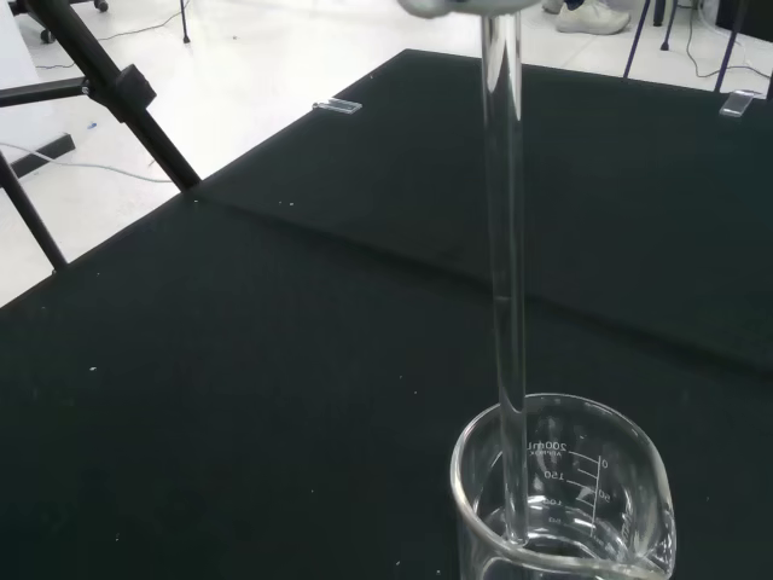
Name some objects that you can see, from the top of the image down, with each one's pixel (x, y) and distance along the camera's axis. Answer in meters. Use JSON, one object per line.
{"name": "black tripod", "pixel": [126, 92], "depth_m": 0.577}
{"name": "clear plastic clip", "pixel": [738, 102], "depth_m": 0.636}
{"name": "clear plastic clip", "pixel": [333, 104], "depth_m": 0.710}
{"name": "glass beaker", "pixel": [599, 504], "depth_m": 0.277}

